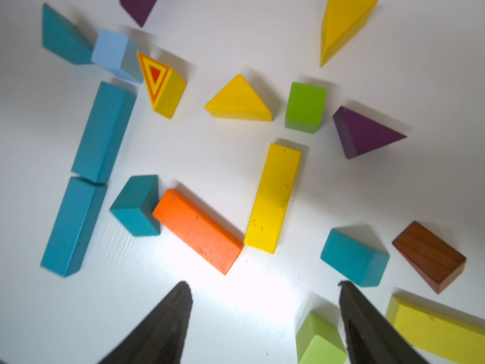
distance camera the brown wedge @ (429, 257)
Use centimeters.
17.3 centimeters

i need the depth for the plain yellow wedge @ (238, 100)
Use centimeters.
17.8 centimeters

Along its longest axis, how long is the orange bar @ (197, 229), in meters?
0.090 meters

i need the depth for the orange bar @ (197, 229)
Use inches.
7.7 inches

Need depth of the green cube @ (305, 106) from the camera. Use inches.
6.9 inches

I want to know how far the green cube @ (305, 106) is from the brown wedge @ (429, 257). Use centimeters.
15.9 centimeters

